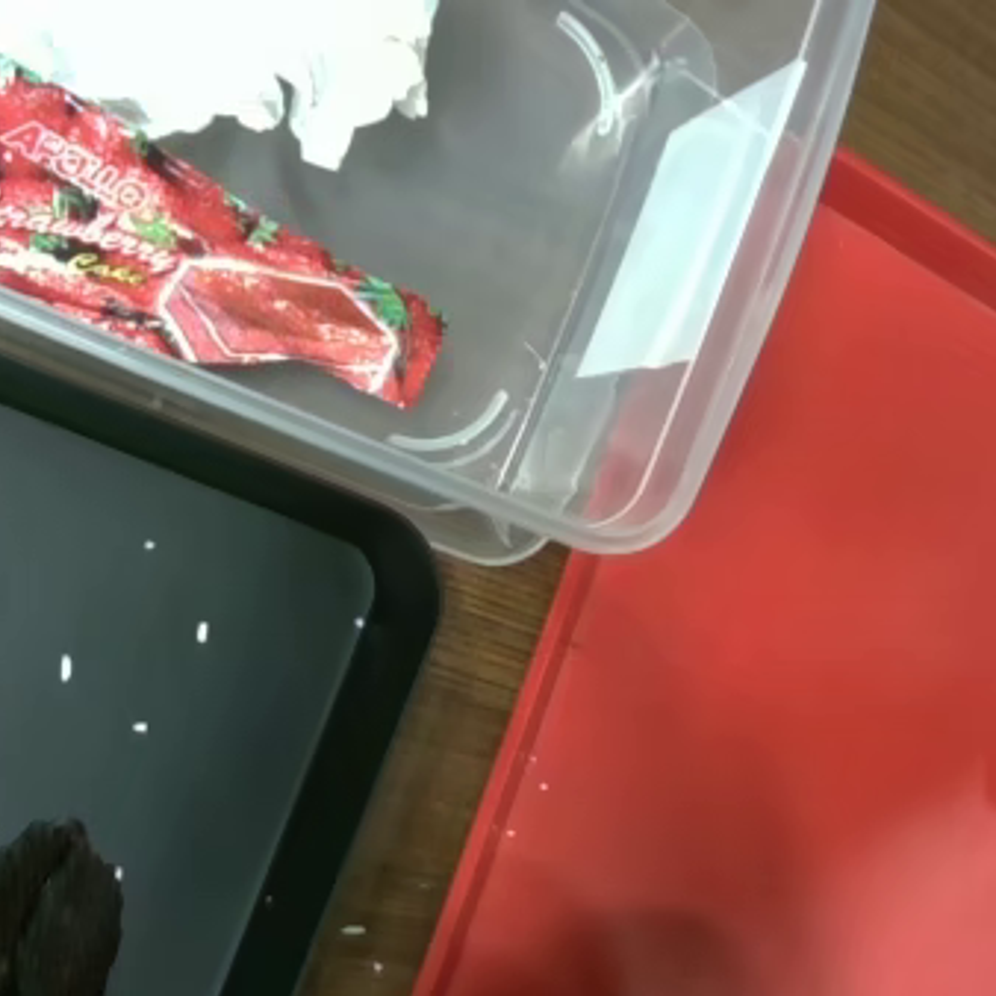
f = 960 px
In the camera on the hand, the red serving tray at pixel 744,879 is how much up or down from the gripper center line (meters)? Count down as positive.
+0.179
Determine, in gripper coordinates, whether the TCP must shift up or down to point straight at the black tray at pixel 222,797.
down
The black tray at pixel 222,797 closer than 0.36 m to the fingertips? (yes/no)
yes
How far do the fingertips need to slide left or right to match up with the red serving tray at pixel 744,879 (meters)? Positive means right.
+0.059
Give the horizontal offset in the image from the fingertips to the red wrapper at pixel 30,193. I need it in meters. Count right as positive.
-0.134
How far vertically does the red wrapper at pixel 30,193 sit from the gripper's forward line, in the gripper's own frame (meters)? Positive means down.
-0.045
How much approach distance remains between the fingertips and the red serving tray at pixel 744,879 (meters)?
0.171
